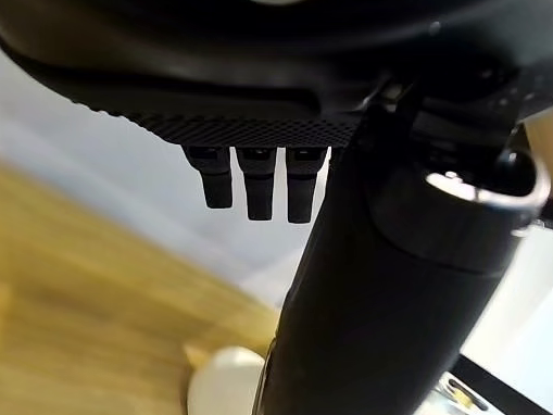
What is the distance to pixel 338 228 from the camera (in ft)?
0.197

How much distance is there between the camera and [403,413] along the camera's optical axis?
2.97 inches

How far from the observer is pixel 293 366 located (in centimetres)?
7.8

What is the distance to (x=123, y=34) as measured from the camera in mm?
48

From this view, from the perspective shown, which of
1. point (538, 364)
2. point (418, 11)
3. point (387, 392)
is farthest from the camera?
point (538, 364)

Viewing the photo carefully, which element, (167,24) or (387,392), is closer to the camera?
(167,24)

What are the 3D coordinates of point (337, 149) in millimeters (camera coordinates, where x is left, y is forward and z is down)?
(-14, 76, -14)

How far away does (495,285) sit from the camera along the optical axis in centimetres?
5.7

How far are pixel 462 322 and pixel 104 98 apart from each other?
7.8 cm

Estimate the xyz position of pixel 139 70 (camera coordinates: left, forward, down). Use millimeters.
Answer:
(22, 53, -22)

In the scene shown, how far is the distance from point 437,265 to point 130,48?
0.059 metres

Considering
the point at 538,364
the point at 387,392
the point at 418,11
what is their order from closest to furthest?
the point at 418,11 → the point at 387,392 → the point at 538,364

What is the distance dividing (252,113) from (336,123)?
0.066ft

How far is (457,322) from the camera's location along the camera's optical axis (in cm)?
6.0

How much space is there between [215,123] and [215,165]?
0.068 metres

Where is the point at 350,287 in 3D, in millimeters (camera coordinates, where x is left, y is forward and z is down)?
(-14, 62, 15)

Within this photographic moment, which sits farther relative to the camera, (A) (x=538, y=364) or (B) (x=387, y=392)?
(A) (x=538, y=364)

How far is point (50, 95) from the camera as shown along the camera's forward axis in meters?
0.270

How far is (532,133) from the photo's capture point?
1.004 feet

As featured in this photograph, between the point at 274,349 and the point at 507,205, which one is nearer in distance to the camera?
the point at 507,205

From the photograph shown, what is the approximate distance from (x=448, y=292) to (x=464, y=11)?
4.4cm

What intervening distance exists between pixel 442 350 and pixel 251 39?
66mm

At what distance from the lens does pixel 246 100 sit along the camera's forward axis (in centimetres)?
5.7
